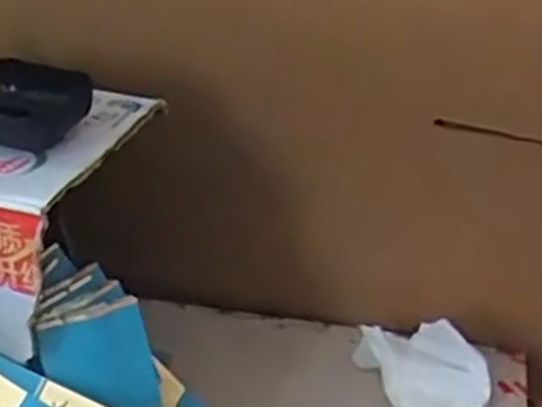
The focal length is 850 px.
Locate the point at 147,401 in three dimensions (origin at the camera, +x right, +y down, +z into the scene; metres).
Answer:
(-0.063, 0.101, 0.437)

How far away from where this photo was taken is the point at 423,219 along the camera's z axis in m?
0.672

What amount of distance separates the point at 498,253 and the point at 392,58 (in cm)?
21.9

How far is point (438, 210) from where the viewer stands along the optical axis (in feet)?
2.175

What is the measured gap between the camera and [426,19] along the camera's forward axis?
0.490m

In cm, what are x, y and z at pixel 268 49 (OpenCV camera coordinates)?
(-0.2, -9.8, 54.3)

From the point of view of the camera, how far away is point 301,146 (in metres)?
0.628

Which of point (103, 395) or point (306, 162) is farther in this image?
point (306, 162)

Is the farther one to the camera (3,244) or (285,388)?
(285,388)

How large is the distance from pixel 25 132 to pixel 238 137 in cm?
24.8

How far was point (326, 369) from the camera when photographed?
54.9 centimetres

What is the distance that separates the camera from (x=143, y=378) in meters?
0.435

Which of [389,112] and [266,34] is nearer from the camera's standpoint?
[266,34]

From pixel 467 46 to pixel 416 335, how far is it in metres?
0.175

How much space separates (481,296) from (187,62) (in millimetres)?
311

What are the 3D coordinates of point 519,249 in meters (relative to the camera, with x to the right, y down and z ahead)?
(0.185, 0.033, 0.676)

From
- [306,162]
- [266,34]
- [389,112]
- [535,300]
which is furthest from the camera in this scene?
[535,300]

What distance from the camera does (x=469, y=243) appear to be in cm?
68.0

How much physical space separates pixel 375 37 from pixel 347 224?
206 millimetres

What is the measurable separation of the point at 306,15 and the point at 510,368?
0.254m

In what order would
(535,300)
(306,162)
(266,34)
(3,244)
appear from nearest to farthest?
(3,244), (266,34), (306,162), (535,300)

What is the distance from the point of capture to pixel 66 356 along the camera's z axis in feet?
1.381

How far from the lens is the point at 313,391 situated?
21.00 inches
